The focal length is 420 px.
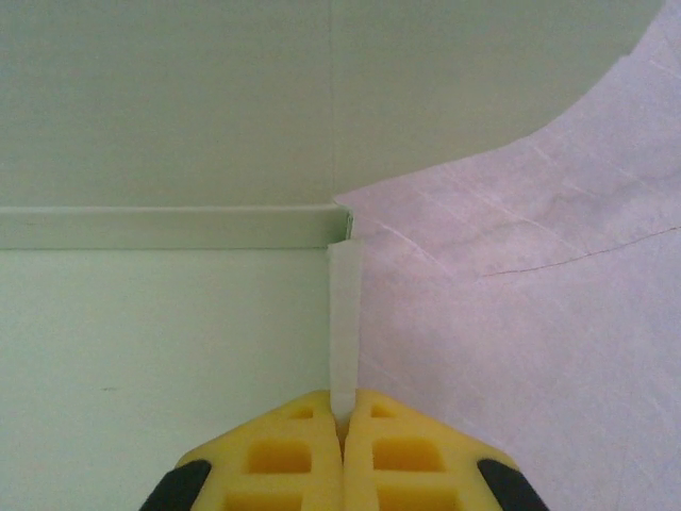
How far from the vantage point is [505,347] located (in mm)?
119

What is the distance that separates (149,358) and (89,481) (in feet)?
0.123

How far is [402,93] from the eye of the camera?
0.121 metres

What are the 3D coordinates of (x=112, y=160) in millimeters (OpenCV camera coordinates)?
(-65, -28, 121)

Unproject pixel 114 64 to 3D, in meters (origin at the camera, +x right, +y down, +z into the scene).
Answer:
(-0.065, -0.056, 0.121)

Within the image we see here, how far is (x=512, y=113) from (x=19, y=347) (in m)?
0.156

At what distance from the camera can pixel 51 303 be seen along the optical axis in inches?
4.64

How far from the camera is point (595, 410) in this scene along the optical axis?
4.64 inches

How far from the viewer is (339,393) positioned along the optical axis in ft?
0.285

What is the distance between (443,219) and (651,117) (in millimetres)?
67

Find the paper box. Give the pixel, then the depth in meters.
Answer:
(160, 330), 0.117 meters

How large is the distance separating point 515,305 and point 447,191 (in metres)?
0.038

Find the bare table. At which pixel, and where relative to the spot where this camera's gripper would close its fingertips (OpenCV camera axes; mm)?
(528, 318), offset (54, -17, 26)

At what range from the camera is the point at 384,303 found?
12.0 cm

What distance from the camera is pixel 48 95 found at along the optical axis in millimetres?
122

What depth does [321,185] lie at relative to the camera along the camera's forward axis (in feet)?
0.392
